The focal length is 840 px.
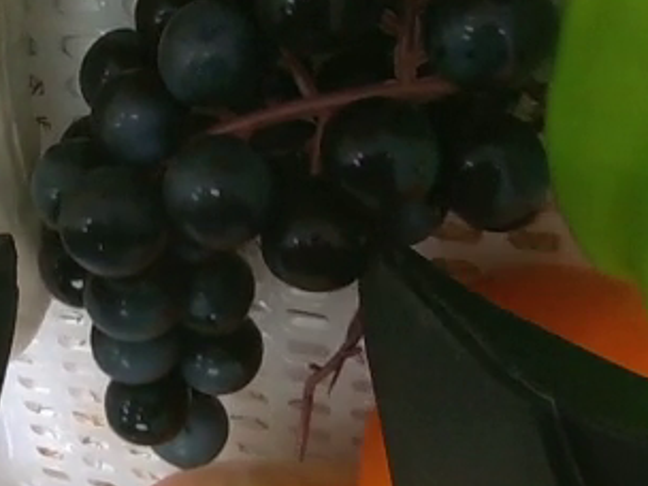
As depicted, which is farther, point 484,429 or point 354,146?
point 354,146

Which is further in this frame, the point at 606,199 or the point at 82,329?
the point at 82,329

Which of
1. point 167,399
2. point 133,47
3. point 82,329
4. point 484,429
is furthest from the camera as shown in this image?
point 82,329

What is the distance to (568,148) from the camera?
0.122 metres

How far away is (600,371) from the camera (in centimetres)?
9.3

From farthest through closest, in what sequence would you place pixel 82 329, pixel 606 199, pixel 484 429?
1. pixel 82 329
2. pixel 606 199
3. pixel 484 429

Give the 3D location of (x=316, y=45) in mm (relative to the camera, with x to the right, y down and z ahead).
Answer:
(-1, -30, 127)

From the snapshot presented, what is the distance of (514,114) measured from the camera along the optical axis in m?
0.143

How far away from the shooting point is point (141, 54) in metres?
0.148

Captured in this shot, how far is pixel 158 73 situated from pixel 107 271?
0.035 meters

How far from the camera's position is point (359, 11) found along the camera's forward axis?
0.124 metres

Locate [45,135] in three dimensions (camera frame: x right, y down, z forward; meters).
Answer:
(-0.064, -0.025, 0.185)

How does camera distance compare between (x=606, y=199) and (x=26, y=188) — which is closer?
(x=606, y=199)

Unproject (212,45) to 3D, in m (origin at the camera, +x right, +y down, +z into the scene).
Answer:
(-0.018, -0.031, 0.129)

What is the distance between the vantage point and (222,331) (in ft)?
0.536

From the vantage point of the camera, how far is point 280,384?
218 millimetres

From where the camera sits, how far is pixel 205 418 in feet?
0.591

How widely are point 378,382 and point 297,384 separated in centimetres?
7.6

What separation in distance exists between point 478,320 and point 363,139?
0.036 m

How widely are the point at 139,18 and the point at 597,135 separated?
0.080 metres

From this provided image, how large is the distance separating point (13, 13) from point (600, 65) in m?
0.105

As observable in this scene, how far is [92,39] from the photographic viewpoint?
17.2 centimetres

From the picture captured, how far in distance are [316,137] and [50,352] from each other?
0.415 ft
